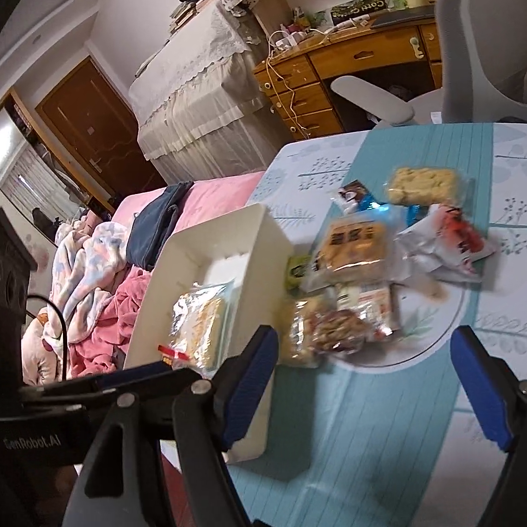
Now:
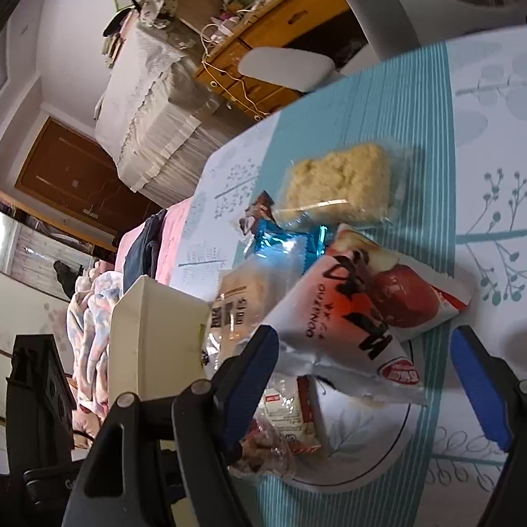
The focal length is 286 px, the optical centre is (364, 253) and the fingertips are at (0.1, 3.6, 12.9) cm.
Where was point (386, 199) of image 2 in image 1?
[457, 198]
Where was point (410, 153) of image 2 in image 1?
[468, 180]
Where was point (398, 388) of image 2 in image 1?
[469, 273]
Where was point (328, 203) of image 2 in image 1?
[426, 191]
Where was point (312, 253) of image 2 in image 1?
[410, 216]
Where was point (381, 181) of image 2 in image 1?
[456, 188]
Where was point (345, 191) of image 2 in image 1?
[437, 188]
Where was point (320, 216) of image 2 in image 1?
[418, 197]
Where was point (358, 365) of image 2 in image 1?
[455, 255]
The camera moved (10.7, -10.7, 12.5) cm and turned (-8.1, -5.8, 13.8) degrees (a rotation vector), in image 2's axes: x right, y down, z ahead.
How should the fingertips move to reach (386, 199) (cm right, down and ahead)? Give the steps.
Match in image 1: (457, 198)
Lens distortion: too large to triangulate
Depth ≈ 18.0 cm
Right of the camera = (x - centre x) · depth / focal length = (386 - 364) · 18.0 / 286 = 1.4 cm
Down from the camera = (y - centre y) · depth / focal length = (199 - 253) · 18.0 / 286 = -3.4 cm
Offset = (right, down, depth) - fingertips = (1.4, -3.4, 18.0) - (0.1, 3.6, 12.9) = (1.3, -7.0, 5.1) cm
Would closing now pinch that exact spot? no
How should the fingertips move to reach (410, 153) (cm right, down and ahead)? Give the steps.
Match in image 1: (468, 180)
Lens distortion: too large to triangulate
Depth ≈ 20.4 cm
Right of the camera ≈ 3.4 cm
Down from the camera ≈ -7.5 cm
Offset = (right, down, depth) - fingertips = (3.4, -7.5, 20.4) - (0.1, 3.6, 12.9) = (3.3, -11.1, 7.5) cm
Would closing now pinch that exact spot? no
